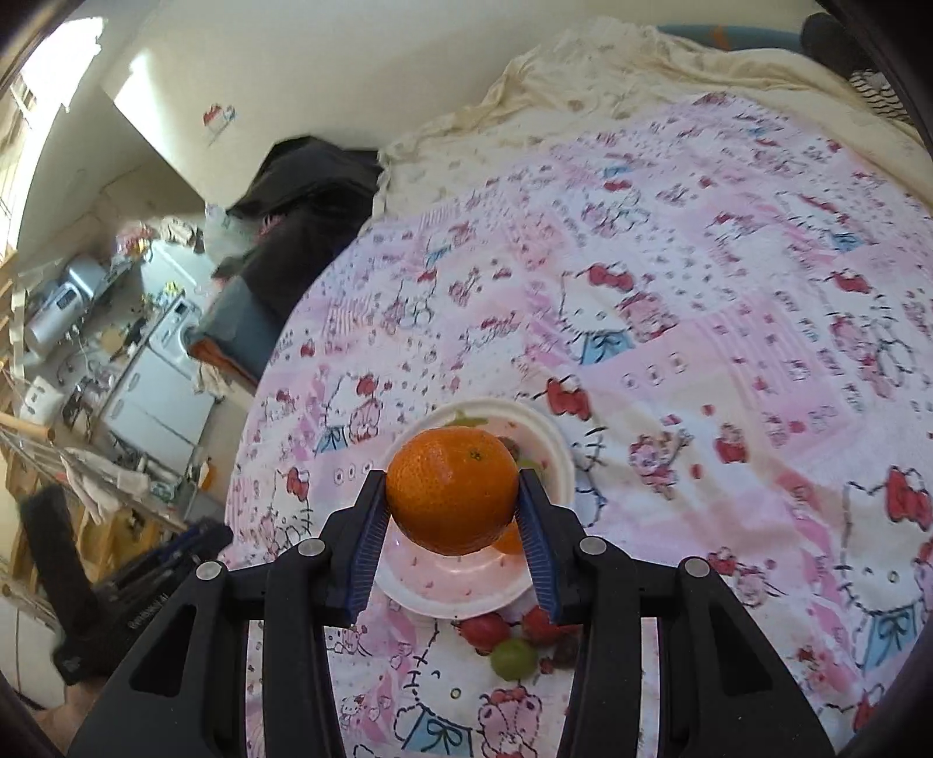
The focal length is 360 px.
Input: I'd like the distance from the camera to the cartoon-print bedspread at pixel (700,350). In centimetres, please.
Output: 23.6 cm
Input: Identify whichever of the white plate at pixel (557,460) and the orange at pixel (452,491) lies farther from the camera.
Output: the white plate
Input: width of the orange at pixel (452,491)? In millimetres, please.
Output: 41 mm
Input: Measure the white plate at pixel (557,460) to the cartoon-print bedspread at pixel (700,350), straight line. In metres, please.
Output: 0.148 m
